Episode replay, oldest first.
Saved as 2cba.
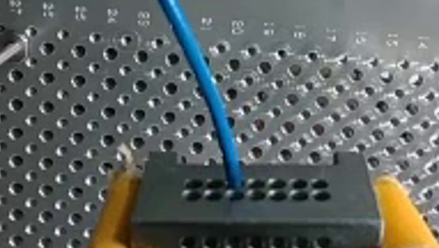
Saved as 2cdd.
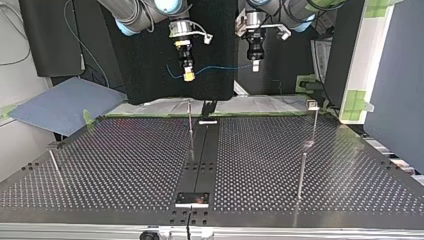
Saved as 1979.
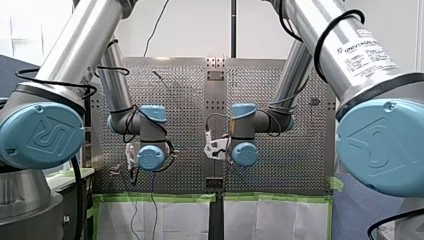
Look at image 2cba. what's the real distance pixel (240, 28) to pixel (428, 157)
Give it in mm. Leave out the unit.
156
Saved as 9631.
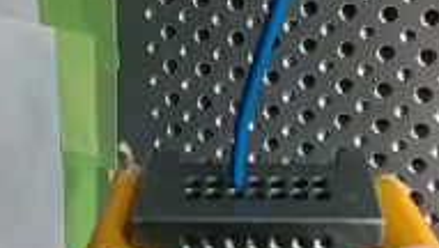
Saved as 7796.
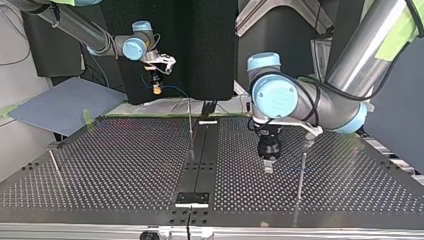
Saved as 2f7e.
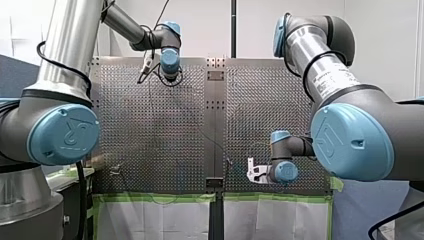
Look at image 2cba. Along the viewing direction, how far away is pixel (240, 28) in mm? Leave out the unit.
439
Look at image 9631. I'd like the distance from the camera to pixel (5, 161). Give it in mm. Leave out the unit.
476
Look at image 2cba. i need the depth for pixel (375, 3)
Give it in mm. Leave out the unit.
431
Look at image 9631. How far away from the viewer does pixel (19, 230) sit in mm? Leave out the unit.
498
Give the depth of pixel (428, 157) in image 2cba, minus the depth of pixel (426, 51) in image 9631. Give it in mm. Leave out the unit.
128
